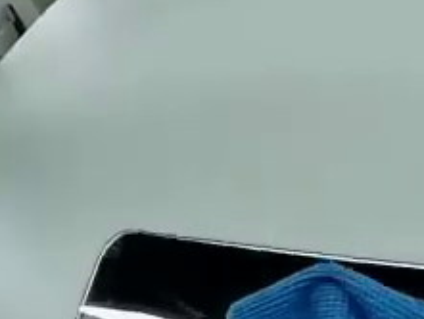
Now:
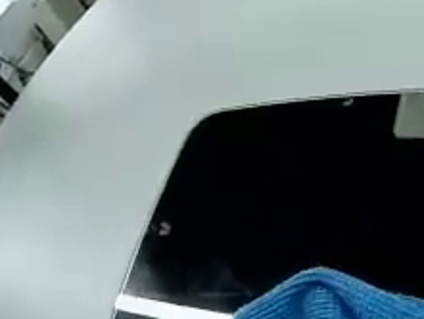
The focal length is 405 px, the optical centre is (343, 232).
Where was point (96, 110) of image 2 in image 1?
[27, 167]
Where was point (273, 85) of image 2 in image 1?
[213, 192]
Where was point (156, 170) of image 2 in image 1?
[80, 283]
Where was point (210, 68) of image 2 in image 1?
[145, 143]
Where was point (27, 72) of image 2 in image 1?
out of view
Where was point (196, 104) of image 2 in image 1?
[126, 197]
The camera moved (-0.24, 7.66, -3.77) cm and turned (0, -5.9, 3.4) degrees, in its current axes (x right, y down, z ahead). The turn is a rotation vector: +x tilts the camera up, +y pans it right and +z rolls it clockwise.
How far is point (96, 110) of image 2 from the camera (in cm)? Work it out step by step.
Same point in image 1: (27, 167)
Lens distortion: too large to triangulate
Depth by eye ≈ 31.9 cm
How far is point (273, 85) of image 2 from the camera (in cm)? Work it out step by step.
Same point in image 1: (213, 192)
Lens distortion: too large to triangulate
Depth by eye ≈ 24.4 cm
